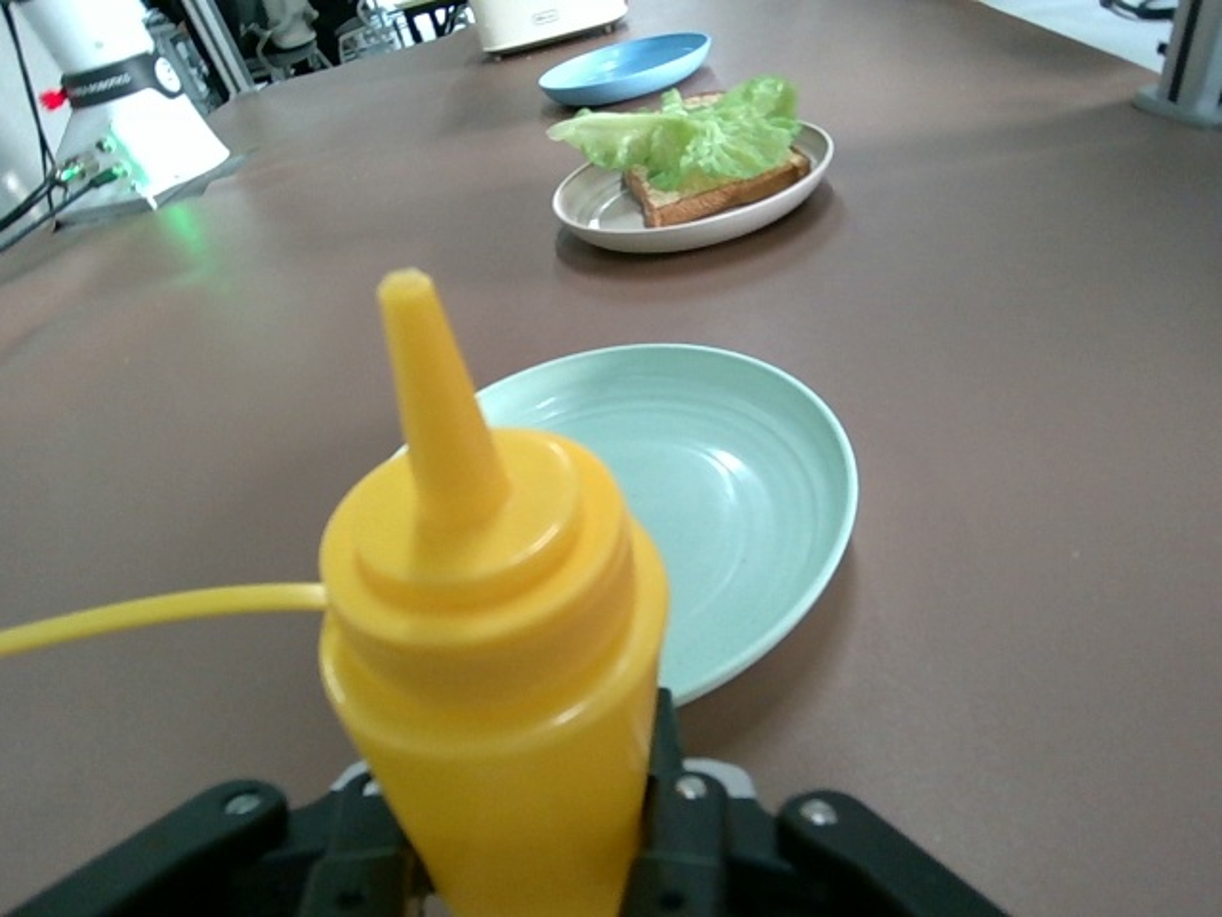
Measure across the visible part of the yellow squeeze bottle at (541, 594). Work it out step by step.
True span ≈ 3.9 cm
Opposite edges: (327, 594), (665, 594)
Span in the image = 665 - 327 = 338 px
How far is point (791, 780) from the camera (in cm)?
20.7
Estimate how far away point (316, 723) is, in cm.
25.9
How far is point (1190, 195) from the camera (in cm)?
39.7
